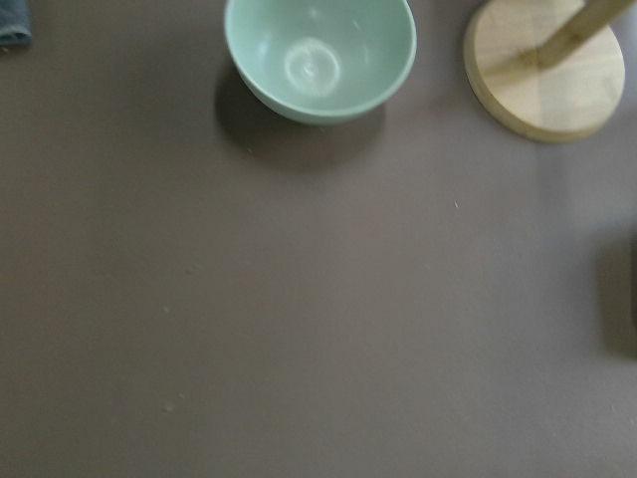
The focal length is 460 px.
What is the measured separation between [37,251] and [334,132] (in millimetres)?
230

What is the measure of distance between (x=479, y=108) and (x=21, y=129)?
1.166 ft

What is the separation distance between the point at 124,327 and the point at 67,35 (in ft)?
0.738

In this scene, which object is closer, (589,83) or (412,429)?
(412,429)

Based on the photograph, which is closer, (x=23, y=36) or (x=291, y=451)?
(x=291, y=451)

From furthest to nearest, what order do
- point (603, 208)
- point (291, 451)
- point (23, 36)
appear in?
point (603, 208) > point (23, 36) > point (291, 451)

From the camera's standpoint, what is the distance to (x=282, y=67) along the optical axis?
1.172ft

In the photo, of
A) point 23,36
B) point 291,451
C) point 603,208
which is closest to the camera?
point 291,451

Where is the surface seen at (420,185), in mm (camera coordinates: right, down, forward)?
(80, -41, 367)

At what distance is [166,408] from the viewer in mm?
306

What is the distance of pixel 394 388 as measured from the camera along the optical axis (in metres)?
0.331

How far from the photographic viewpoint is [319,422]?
319mm

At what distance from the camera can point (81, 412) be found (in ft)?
0.978

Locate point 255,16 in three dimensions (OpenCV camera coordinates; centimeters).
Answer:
(-4.7, -16.1, 33.5)

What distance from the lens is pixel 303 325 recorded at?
33.1cm

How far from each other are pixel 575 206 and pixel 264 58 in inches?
11.07

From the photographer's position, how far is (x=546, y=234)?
0.375m

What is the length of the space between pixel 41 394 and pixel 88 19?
10.83 inches

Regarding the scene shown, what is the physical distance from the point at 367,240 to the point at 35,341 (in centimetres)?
23.9

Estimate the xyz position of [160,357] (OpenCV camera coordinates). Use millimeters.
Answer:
(-108, 81, 312)

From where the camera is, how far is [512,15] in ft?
1.320

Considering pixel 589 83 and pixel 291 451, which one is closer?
pixel 291 451

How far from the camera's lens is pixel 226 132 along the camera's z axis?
13.82 inches
